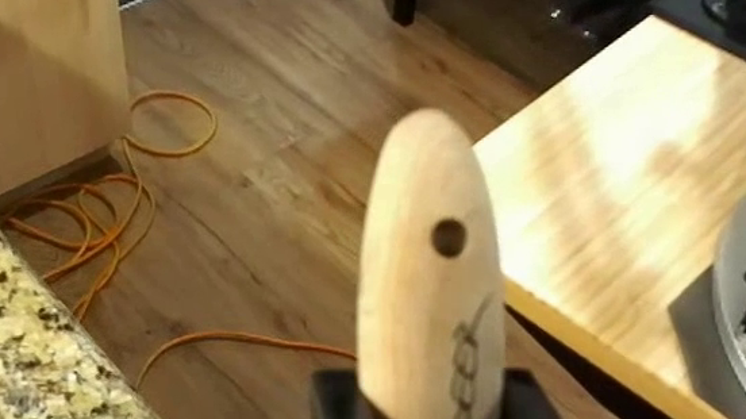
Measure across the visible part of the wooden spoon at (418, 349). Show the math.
True size ~ 2.3 cm
Edges: (356, 349), (506, 349)
Size in pixels = 506 - 356 = 150 px
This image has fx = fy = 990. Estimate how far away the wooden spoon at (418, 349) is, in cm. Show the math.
Depth = focal length * true size / size in pixels = 990 * 2.3 / 150 = 15.2 cm
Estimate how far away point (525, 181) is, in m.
0.506
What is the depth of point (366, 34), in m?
2.076
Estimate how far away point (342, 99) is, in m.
1.945
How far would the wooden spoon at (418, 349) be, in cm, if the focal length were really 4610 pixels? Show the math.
Depth = focal length * true size / size in pixels = 4610 * 2.3 / 150 = 70.7 cm
